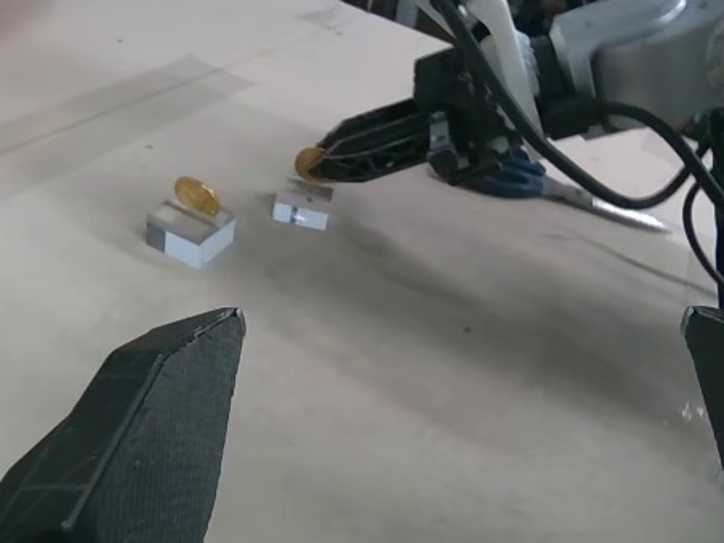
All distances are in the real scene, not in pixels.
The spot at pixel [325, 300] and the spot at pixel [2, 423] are 13.7 centimetres apart.
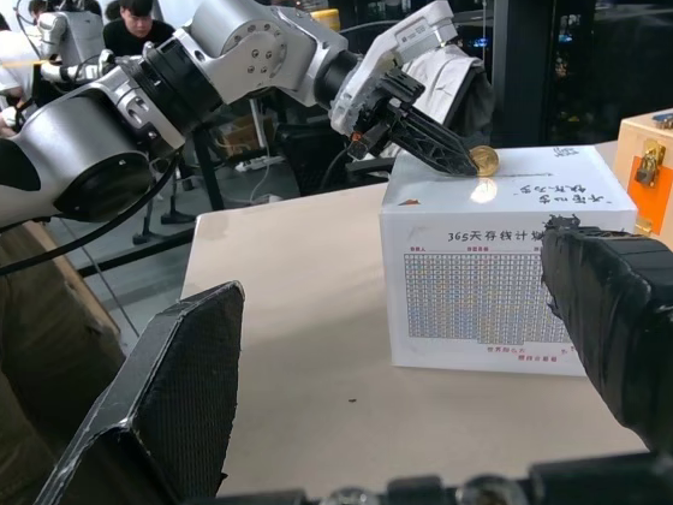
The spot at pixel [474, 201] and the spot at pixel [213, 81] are 20.4 centimetres apart.
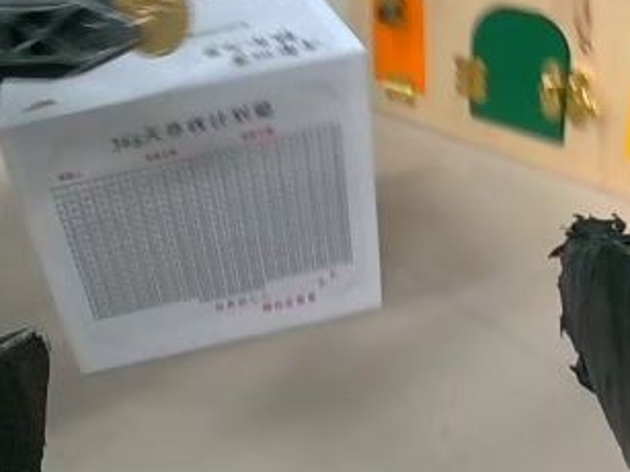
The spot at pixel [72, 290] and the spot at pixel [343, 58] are 16.6 centimetres apart.
